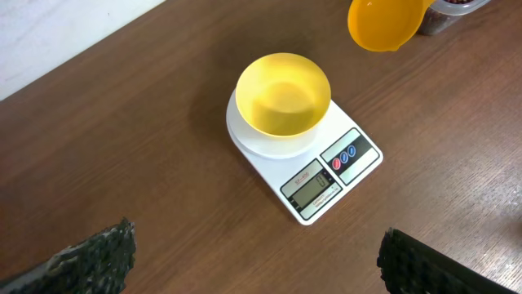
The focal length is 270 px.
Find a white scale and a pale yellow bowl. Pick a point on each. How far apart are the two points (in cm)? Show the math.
White scale: pixel (312, 166), depth ≈ 36.6 cm
Pale yellow bowl: pixel (283, 93), depth ≈ 38.3 cm
Difference across the image ≈ 11.1 cm
Depth difference = 38.3 - 36.6 = 1.7 cm
Straight-line distance = √(difference across the image² + depth difference²) = √(11.1² + 1.7²) = 11.2 cm
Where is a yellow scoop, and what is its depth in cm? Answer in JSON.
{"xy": [385, 20], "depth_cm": 24.9}
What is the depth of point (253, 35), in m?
0.475
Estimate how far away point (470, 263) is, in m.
0.336
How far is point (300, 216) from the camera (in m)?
0.351
